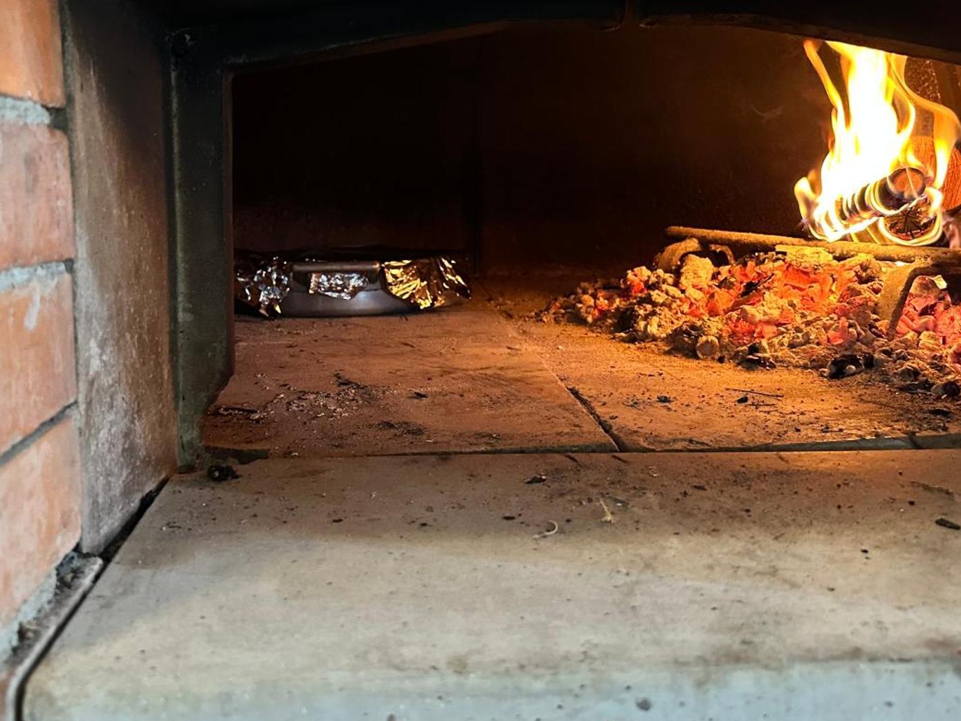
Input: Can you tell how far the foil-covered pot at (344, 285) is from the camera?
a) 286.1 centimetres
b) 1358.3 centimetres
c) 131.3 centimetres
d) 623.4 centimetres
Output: c
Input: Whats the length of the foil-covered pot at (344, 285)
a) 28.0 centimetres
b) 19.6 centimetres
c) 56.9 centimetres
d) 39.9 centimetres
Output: a
